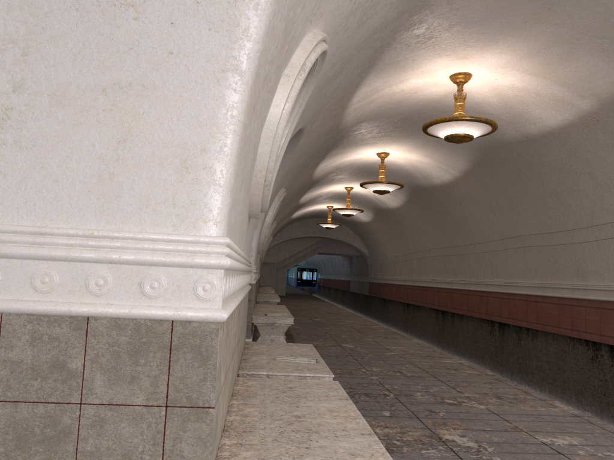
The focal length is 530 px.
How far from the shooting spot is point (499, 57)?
6.73 meters

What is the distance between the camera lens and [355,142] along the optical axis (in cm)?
1065

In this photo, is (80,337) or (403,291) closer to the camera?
(80,337)

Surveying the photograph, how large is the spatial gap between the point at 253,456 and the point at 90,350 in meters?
0.66

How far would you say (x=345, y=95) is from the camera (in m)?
6.61

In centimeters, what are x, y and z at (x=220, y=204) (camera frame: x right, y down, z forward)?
(-27, -8, 167)

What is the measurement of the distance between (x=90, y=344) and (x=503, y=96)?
24.9ft

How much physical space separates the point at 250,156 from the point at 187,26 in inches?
31.9

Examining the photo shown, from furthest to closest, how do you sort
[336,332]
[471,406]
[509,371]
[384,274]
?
[384,274]
[509,371]
[336,332]
[471,406]

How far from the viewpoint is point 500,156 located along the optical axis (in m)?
9.84

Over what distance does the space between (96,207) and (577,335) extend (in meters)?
9.40

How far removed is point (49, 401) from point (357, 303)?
97.3 ft

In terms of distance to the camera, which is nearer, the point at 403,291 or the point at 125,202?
the point at 125,202

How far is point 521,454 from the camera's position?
3580 millimetres

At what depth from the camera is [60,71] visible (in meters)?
1.63

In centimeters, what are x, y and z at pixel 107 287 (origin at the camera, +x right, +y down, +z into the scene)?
(-60, 17, 161)

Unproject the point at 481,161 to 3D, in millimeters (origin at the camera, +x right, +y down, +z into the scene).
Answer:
(3460, -1359, 10527)

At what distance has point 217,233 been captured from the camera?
1.67 m

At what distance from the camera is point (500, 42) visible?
633 cm

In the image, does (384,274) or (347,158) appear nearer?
(347,158)

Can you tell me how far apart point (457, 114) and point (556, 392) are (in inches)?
232

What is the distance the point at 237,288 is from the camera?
251 centimetres

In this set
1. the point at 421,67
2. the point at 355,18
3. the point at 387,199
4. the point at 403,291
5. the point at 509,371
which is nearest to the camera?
the point at 355,18
